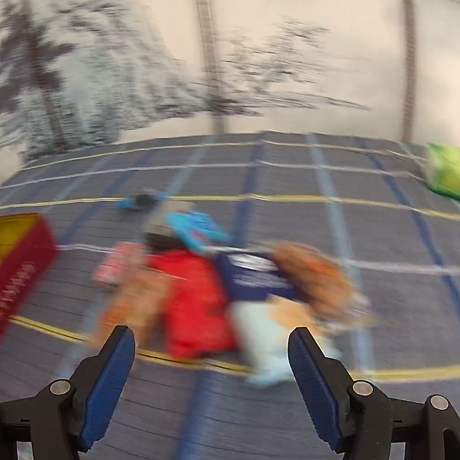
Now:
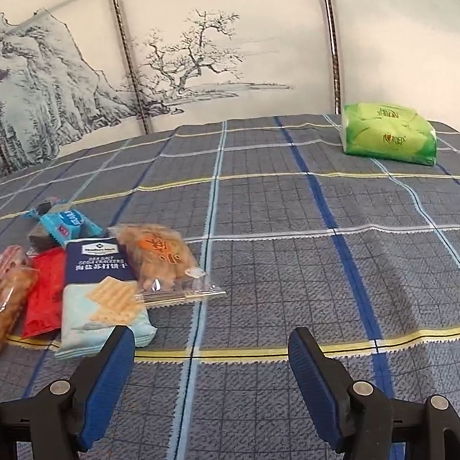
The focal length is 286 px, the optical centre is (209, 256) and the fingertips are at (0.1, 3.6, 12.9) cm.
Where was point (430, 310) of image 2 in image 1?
out of view
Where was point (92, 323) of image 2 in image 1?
[281, 347]
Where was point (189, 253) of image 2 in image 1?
[348, 279]
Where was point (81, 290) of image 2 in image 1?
[260, 309]
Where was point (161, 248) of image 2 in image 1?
[330, 273]
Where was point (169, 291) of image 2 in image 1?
[342, 316]
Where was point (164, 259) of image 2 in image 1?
[337, 284]
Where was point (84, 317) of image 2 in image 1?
[272, 340]
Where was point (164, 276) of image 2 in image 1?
[338, 301]
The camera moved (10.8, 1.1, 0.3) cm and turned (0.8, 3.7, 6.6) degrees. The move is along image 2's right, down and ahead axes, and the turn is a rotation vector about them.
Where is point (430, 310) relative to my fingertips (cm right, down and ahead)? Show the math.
Same point in image 1: out of view, so can't triangulate
Estimated depth ≈ 13.9 cm
Right of the camera ≈ 14.0 cm
Down from the camera ≈ 3.5 cm
From the fingertips = (right, down, depth) - fingertips = (14.0, 3.5, 13.9) - (0.1, 3.6, 12.9) = (13.9, -0.1, 1.0) cm
Would the fingertips close on that exact spot? no
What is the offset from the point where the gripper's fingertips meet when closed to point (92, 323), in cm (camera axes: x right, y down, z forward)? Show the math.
Same point in image 1: (281, 347)
Lens distortion: too large to triangulate
Estimated depth ≈ 15.2 cm
Right of the camera ≈ -6.7 cm
Down from the camera ≈ 3.9 cm
From the fingertips = (right, down, depth) - fingertips = (-6.7, 3.9, 15.2) - (0.1, 3.6, 12.9) = (-6.8, 0.3, 2.3) cm
Would the fingertips close on that exact spot? no
